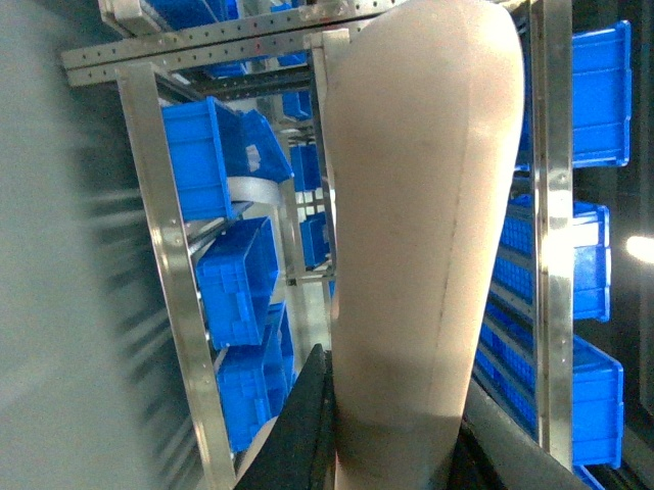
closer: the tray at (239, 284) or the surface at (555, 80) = surface at (555, 80)
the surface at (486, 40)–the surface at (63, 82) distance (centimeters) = 159.5
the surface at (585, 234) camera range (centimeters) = 131.5
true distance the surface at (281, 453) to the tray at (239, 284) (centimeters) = 130.8
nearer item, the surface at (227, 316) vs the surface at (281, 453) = surface at (281, 453)
